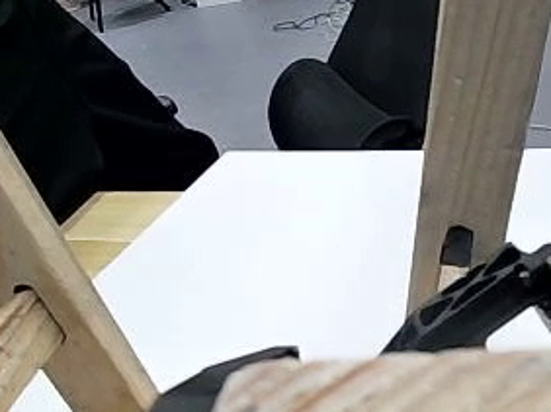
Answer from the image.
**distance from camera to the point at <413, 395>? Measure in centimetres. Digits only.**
6.1

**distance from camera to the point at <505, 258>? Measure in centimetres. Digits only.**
17.8

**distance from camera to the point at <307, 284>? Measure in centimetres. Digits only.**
42.0

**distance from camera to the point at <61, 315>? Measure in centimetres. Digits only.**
19.5

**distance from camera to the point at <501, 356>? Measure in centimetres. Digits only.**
6.5

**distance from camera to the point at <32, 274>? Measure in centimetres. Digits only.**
19.1

